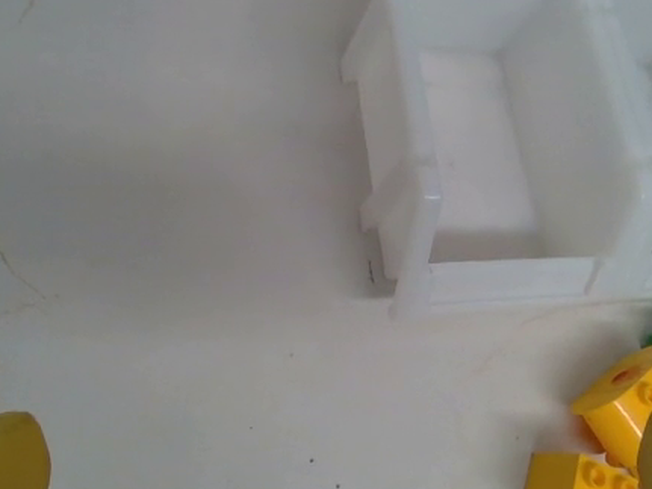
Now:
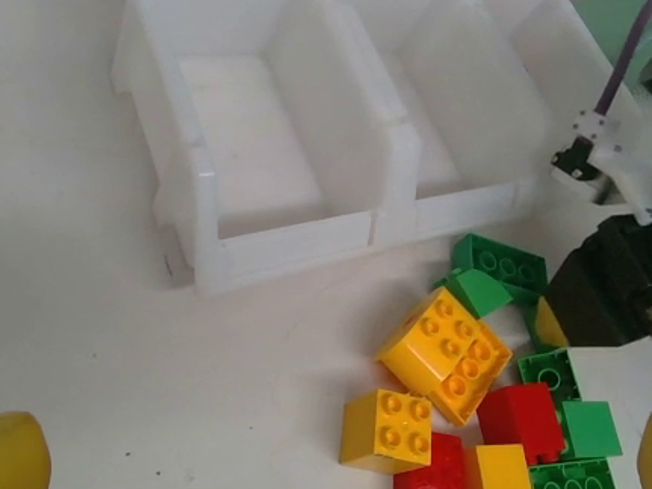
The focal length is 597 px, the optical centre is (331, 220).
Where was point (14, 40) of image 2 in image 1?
[255, 19]
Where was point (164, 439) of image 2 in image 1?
[346, 451]
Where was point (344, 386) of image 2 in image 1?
[534, 433]
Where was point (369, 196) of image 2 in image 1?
[600, 234]
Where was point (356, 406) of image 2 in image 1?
[547, 460]
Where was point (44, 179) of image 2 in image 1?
[267, 165]
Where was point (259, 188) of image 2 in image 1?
[474, 201]
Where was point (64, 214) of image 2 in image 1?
[281, 203]
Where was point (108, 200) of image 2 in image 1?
[323, 195]
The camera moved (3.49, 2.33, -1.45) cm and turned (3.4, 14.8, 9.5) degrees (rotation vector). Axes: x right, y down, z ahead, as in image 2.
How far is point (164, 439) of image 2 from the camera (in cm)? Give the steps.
Match in image 1: (346, 451)
Lens distortion: small
With the camera's turn undone = (346, 451) rotated by (-3.4, -14.8, -9.5) degrees = (232, 505)
Disparity in x = 232 - 164 = 68 px
Pixels from centre = 232 - 331 = -99 px
Depth = (focal length * move right - pixels from centre * move ahead) / disparity = (597 * 3.49 - (-99) * (-1.45)) / 68 = (2083.53 - 143.55) / 68 = 1939.98 / 68 = 28.5 cm
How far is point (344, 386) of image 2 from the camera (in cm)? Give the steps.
Match in image 1: (534, 433)
Lens distortion: small
With the camera's turn undone = (534, 433) rotated by (-3.4, -14.8, -9.5) degrees = (409, 437)
Disparity in x = 409 - 344 = 65 px
Pixels from centre = 409 - 331 = 78 px
Depth = (focal length * move right - pixels from centre * move ahead) / disparity = (597 * 3.49 - 78 * (-1.45)) / 65 = (2083.53 - (-113.1)) / 65 = 2196.63 / 65 = 33.8 cm
